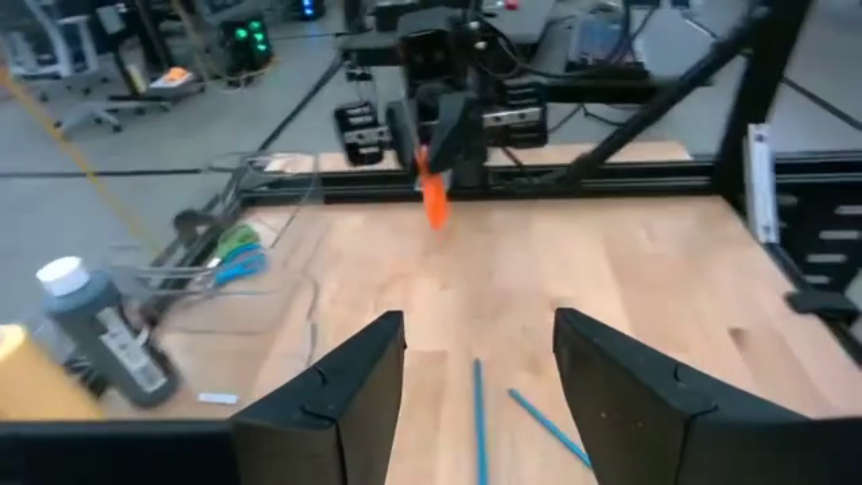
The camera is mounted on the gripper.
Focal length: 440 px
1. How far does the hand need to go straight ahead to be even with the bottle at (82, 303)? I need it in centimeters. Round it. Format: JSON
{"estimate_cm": 21}
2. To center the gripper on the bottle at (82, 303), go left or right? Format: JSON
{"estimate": "left"}
